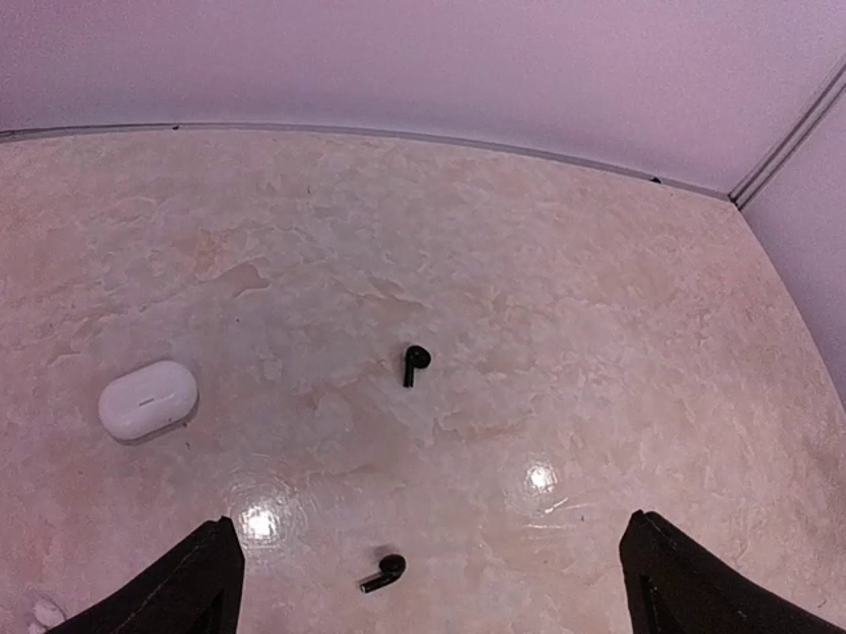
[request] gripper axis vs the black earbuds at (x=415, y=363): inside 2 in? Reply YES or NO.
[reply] NO
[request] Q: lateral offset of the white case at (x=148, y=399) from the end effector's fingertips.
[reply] 6.5 in to the left
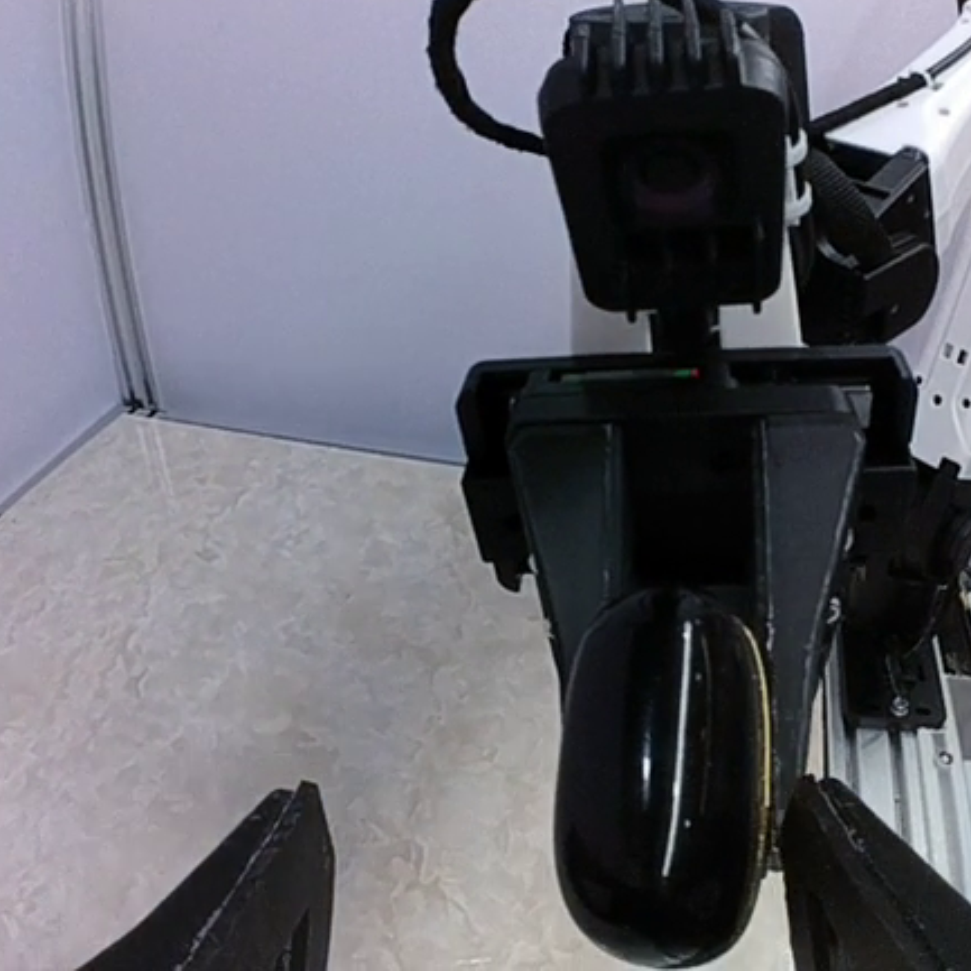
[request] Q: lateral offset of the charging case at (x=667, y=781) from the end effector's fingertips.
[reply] 0.5 in to the right
